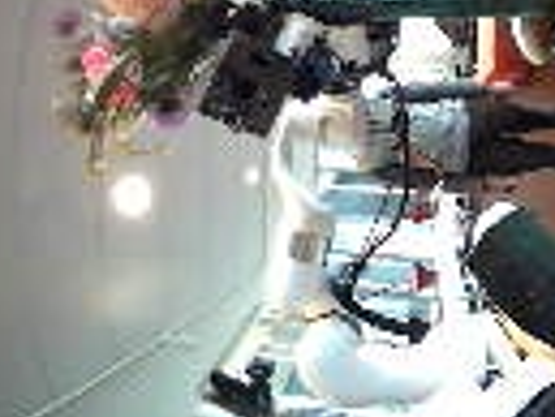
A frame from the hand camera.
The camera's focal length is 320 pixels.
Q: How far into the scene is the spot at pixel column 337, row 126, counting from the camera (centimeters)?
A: 49.1
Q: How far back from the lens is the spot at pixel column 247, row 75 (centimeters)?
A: 22.7
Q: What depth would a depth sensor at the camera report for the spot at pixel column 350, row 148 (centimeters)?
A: 50.9
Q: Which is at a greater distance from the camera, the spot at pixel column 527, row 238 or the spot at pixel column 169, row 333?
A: spot at pixel column 169, row 333
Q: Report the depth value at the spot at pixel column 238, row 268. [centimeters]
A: 388.2
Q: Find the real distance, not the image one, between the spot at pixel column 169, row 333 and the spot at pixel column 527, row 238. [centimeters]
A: 305.1
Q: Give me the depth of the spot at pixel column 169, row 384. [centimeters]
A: 281.9
